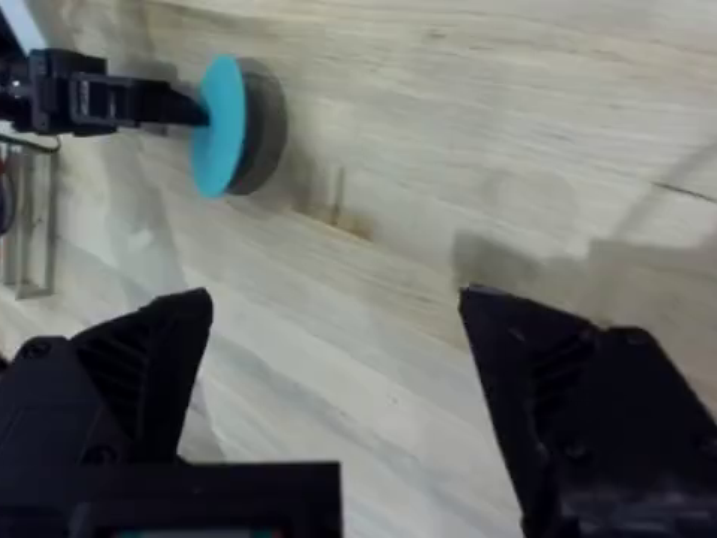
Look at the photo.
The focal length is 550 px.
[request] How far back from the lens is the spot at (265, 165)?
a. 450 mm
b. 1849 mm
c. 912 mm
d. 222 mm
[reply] a. 450 mm
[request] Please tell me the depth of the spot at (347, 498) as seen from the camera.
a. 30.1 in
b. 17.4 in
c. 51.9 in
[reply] b. 17.4 in
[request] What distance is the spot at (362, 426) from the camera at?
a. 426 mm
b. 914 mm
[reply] a. 426 mm
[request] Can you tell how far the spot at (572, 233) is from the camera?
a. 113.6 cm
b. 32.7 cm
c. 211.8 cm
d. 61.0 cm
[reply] b. 32.7 cm
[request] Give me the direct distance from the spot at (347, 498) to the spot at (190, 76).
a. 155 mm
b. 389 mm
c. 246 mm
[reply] b. 389 mm
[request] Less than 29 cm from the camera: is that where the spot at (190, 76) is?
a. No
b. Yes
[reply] a. No
